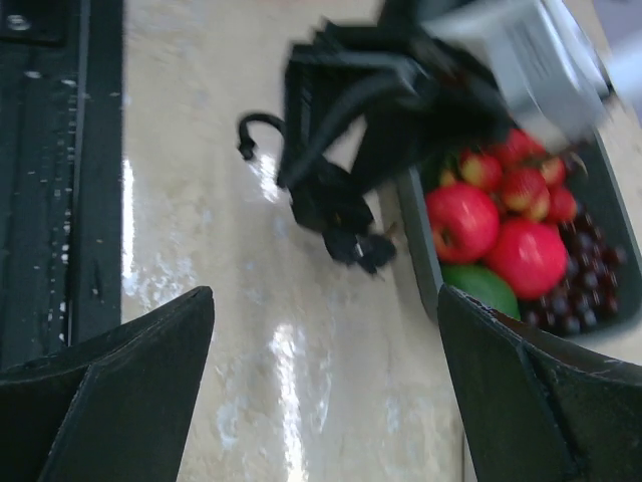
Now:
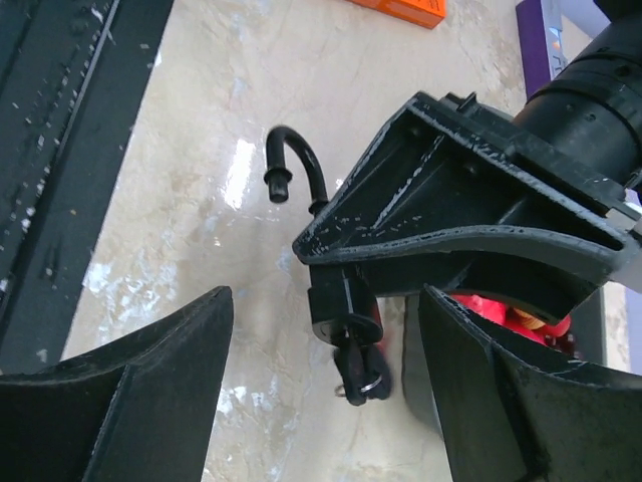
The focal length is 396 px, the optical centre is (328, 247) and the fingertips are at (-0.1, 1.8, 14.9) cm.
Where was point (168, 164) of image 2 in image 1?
[159, 180]
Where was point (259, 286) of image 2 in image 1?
[264, 255]
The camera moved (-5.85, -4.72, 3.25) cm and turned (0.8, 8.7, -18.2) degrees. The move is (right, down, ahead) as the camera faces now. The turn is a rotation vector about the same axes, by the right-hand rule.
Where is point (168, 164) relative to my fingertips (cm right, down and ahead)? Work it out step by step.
In image 1: (159, 180)
Lens distortion: small
Corrected for the turn = (159, 180) rotated by (-0.8, -8.7, 18.2) degrees = (116, 118)
Shift in x = 116 − 168 = -52 px
Pixels from centre = 116 − 328 = -212 px
Depth = (focal length × move right − pixels from centre × move ahead) / shift = (396 × (-5.85) − (-212) × 3.25) / (-52) = (-2316.6 − (-689)) / (-52) = -1627.6 / (-52) = 31.3 cm
Right of the camera ≈ -12.8 cm
Down from the camera ≈ -6.6 cm
Offset = (right, down, depth) − fingertips = (-12.8, -6.6, 31.3) − (-0.1, 1.8, 14.9) = (-12.7, -8.4, 16.4) cm
Between the fingers? no
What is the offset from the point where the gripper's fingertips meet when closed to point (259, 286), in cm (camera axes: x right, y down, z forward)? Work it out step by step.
In image 1: (264, 255)
Lens distortion: small
Corrected for the turn = (264, 255) rotated by (-0.8, -8.7, 18.2) degrees = (201, 230)
Shift in x = 201 − 259 = -58 px
Pixels from centre = 201 − 328 = -127 px
Depth = (focal length × move right − pixels from centre × move ahead) / shift = (396 × (-5.85) − (-127) × 3.25) / (-58) = (-2316.6 − (-412.75)) / (-58) = -1903.85 / (-58) = 32.8 cm
Right of the camera = (x − centre x) × depth / focal length = (259 − 328) × 32.8 / 396 = -5.7 cm
Down from the camera = (y − centre y) × depth / focal length = (286 − 247) × 32.8 / 396 = 3.2 cm
Offset = (right, down, depth) − fingertips = (-5.7, 3.2, 32.8) − (-0.1, 1.8, 14.9) = (-5.6, 1.4, 17.9) cm
Between the fingers? no
